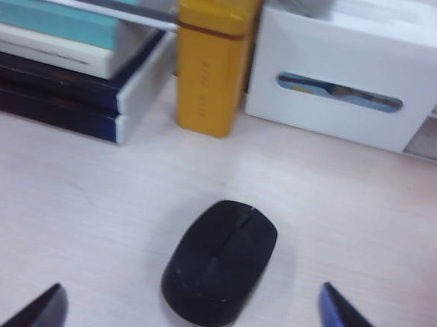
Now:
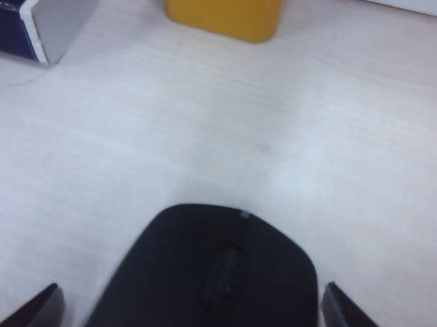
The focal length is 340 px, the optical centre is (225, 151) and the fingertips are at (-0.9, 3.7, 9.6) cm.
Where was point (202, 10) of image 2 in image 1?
[195, 122]
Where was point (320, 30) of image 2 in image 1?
[251, 133]
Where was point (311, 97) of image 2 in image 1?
[245, 162]
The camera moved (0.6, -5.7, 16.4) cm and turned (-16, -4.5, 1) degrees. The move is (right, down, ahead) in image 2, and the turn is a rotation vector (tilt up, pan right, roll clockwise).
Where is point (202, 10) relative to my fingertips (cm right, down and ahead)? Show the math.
Same point in image 1: (195, 122)
Lens distortion: small, but the point shifts too little to triangulate reliably
Depth ≈ 16.0 cm
Right of the camera = (x - centre x) * depth / focal length = (202 - 225) * 16.0 / 340 = -1.1 cm
Down from the camera = (y - centre y) * depth / focal length = (10 - 151) * 16.0 / 340 = -6.6 cm
Offset = (right, down, depth) - fingertips = (-1.1, -6.6, 16.0) - (-0.9, 3.7, 9.6) = (-0.2, -10.3, 6.4) cm
Between the fingers? no
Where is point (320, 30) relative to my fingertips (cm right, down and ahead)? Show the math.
Same point in image 1: (251, 133)
Lens distortion: small
Without the rotation = (251, 133) rotated by (16, 4.5, -1) degrees = (279, 32)
Disparity in x = 279 - 320 = -41 px
Pixels from centre = 279 - 225 = 54 px
Depth = (focal length * move right - pixels from centre * move ahead) / disparity = (340 * 0.6 - 54 * 16.4) / (-41) = (204 - 885.6) / (-41) = -681.6 / (-41) = 16.6 cm
Right of the camera = (x - centre x) * depth / focal length = (320 - 225) * 16.6 / 340 = 4.6 cm
Down from the camera = (y - centre y) * depth / focal length = (30 - 151) * 16.6 / 340 = -5.9 cm
Offset = (right, down, depth) - fingertips = (4.6, -5.9, 16.6) - (-0.9, 3.7, 9.6) = (5.5, -9.6, 7.0) cm
Between the fingers? no
